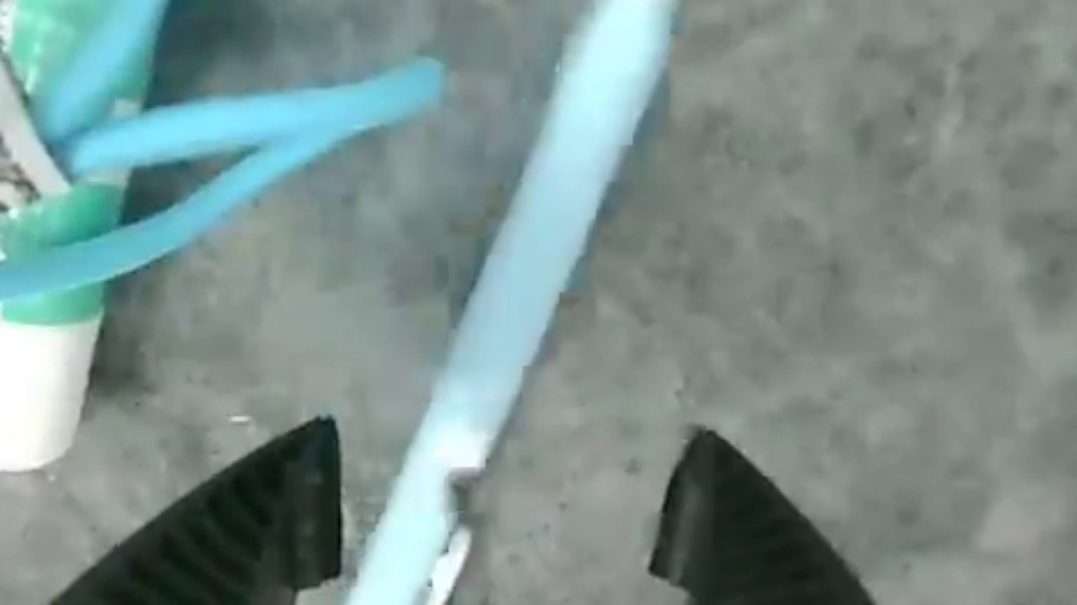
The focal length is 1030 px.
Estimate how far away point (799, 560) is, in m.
0.107
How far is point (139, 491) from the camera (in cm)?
16.1
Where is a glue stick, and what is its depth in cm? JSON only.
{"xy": [10, 362], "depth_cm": 13.7}
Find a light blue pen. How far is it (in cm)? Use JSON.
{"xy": [613, 63], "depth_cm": 13.3}
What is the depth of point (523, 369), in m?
0.151
